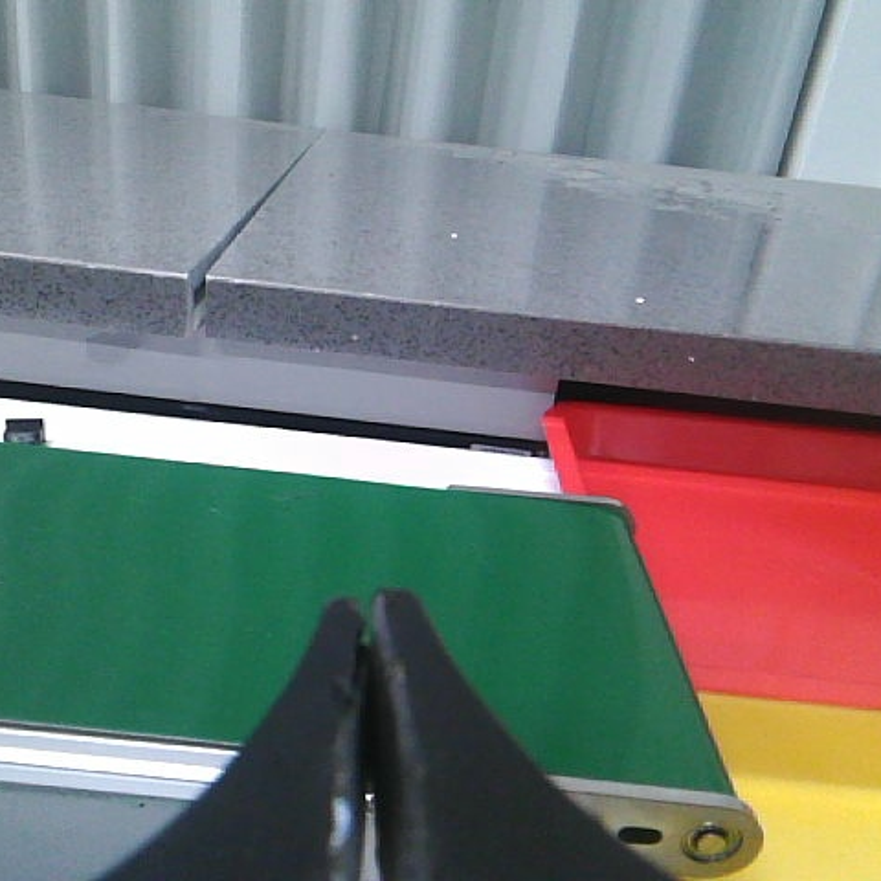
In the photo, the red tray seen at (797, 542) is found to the right of the gripper.
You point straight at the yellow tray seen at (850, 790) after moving 17.6 cm to the right and 17.7 cm down.
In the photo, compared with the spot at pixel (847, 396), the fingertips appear lower.
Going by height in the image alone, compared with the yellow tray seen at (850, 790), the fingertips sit higher.
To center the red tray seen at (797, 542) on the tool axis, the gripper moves 22.9 cm to the right and 16.5 cm down.
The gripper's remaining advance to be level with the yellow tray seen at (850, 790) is 17.2 cm.
